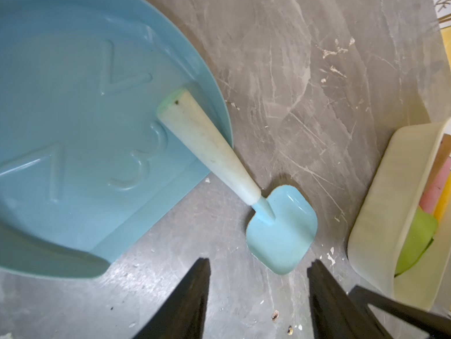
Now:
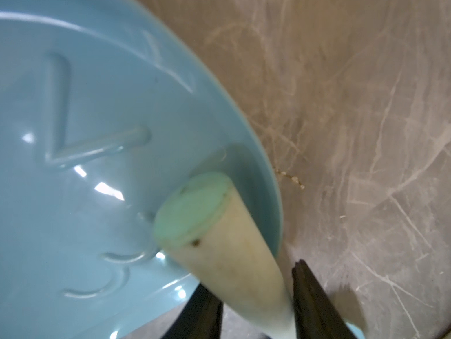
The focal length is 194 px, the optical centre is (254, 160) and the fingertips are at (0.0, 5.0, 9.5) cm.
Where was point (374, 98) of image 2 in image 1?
[262, 56]
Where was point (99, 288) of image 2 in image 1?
[132, 178]
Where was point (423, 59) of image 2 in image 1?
[279, 36]
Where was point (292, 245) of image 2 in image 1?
[242, 147]
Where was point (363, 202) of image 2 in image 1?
[275, 116]
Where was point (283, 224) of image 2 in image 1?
[233, 133]
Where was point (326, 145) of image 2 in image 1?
[245, 83]
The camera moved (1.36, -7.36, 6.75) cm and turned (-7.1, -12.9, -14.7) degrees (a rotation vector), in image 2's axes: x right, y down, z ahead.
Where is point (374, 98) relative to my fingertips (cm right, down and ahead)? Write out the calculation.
Same point in image 1: (262, 56)
Lens distortion: small, but non-square pixels can throw off triangulation
Depth ≈ 9.2 cm
Right of the camera ≈ 5.7 cm
Down from the camera ≈ -2.7 cm
Offset = (right, down, depth) - fingertips = (5.7, -2.7, 9.2) - (0.0, 5.0, 9.5) = (5.7, -7.7, -0.3) cm
Would the fingertips close on that exact spot? no
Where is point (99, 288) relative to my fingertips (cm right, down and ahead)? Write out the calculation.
Same point in image 1: (132, 178)
Lens distortion: small
Corrected for the turn = (132, 178) rotated by (7.1, 12.9, 14.7) degrees = (188, 130)
Parallax in y = 130 - 288 = -158 px
Pixels from centre = 130 - 160 = -30 px
Depth = (focal length * move down - pixels from centre * move ahead) / parallax = (194 * (-7.36) - (-30) * 6.75) / (-158) = (-1427.84 - (-202.5)) / (-158) = -1225.34 / (-158) = 7.8 cm
Right of the camera ≈ -6.2 cm
Down from the camera ≈ 4.8 cm
Offset = (right, down, depth) - fingertips = (-6.2, 4.8, 7.8) - (0.0, 5.0, 9.5) = (-6.2, -0.2, -1.7) cm
Would the fingertips close on that exact spot? no
